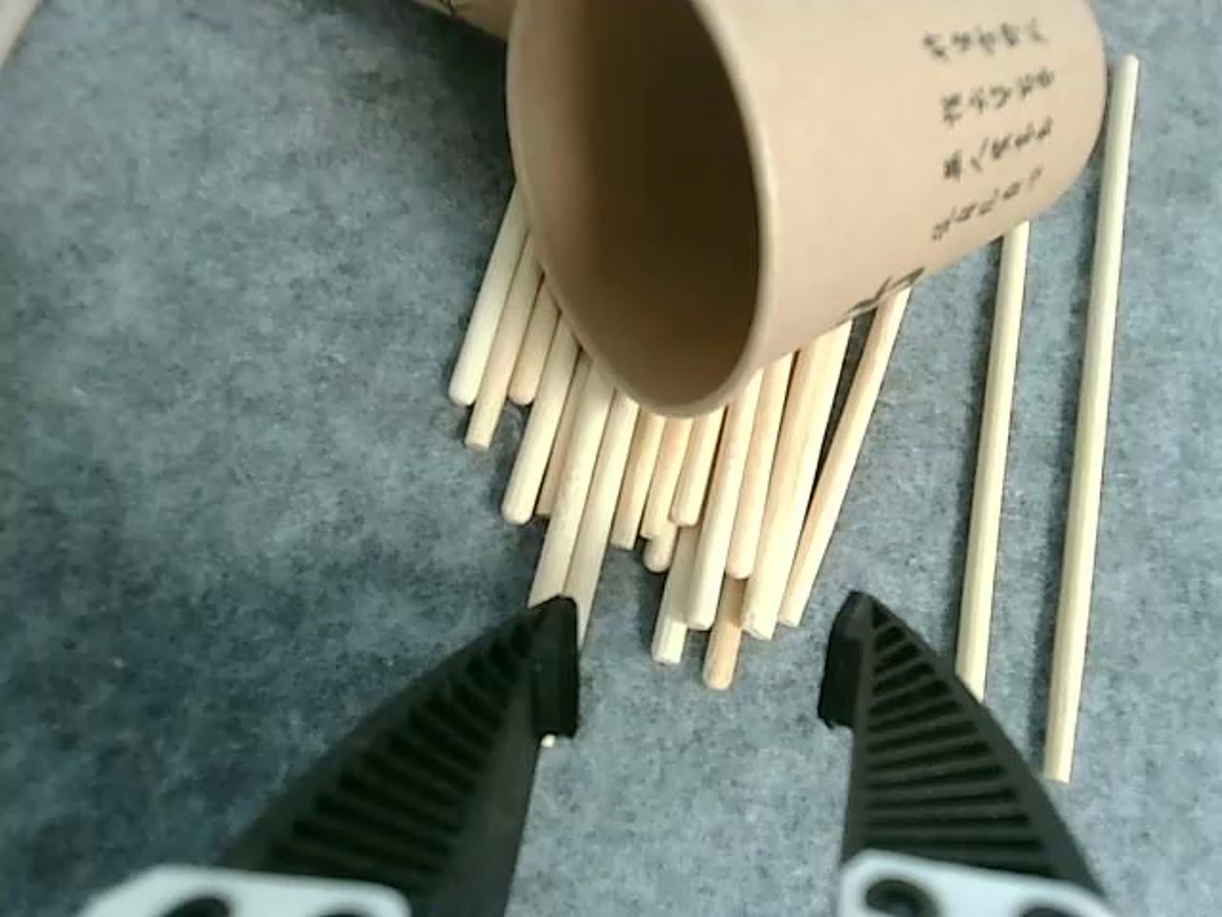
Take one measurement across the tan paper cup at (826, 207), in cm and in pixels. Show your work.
Real size ≈ 10.0 cm
Edges: (527, 207), (1045, 207)
Size in pixels = 1045 - 527 = 518 px
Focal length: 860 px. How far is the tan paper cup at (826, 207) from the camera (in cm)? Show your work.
Depth = focal length * real size / size in pixels = 860 * 10.0 / 518 = 16.6 cm
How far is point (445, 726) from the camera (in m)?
0.099
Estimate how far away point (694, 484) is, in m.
0.167
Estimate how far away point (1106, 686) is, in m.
0.186
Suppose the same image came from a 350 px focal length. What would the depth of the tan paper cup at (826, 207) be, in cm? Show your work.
Depth = focal length * real size / size in pixels = 350 * 10.0 / 518 = 6.8 cm
